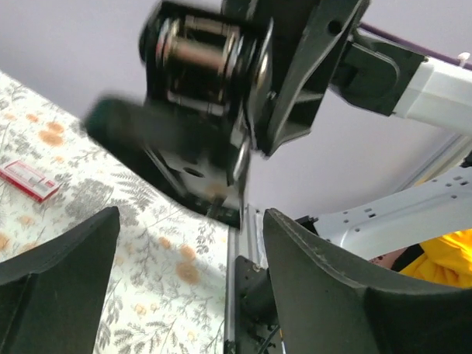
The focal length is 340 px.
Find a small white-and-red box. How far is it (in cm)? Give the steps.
Location: (40, 187)
Edges: (3, 164), (52, 195)
Size in pixels = √((52 − 3)² + (195 − 164)²) = 58 px
True size ≈ 7.2 cm
Depth = focal length × true size ÷ size in pixels = 340 × 7.2 ÷ 58 = 42.2 cm
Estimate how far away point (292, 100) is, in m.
0.160
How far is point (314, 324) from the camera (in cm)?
9.2
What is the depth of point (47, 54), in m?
0.660
